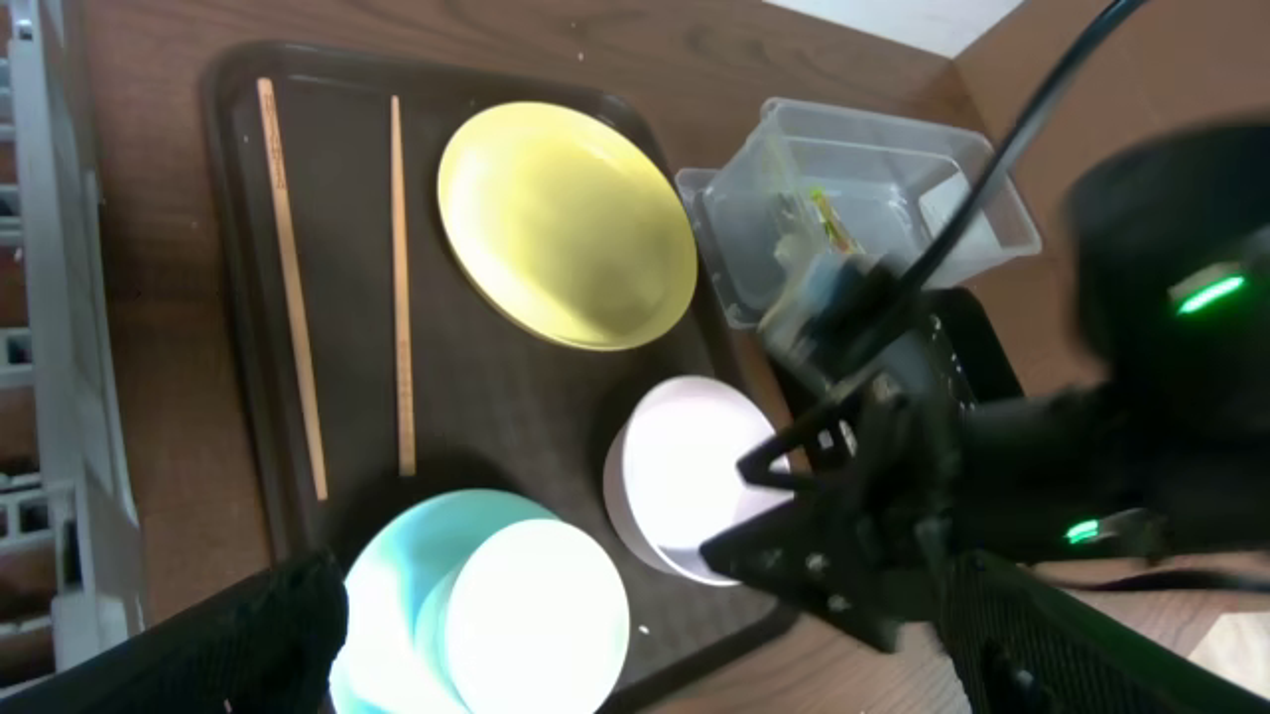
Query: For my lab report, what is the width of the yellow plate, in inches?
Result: 7.3 inches
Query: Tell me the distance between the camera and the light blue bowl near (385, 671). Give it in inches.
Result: 9.9 inches
